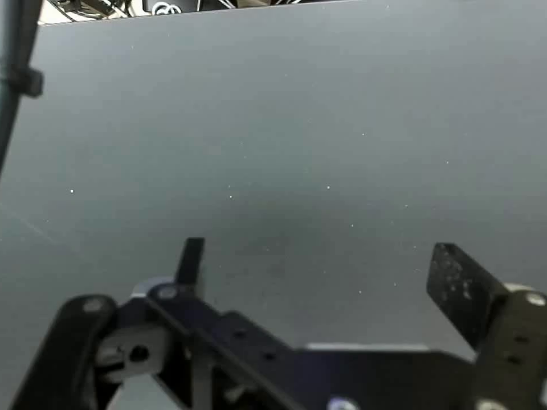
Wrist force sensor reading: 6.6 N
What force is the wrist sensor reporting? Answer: The wrist sensor is reporting 6.6 N.
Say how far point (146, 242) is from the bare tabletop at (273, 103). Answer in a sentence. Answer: It's about 24.1 centimeters.
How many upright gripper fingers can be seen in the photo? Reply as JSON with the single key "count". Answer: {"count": 2}
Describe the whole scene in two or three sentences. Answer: A plain grey surface fills most of the view, with a few tiny bright specks on it. A black mechanical gripper reaches in along the bottom, and a dark cable or tube hangs down at the upper left. Beyond the far edge of the surface, a cluttered strip with some cables is partly visible.
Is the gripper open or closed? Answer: The gripper is open.
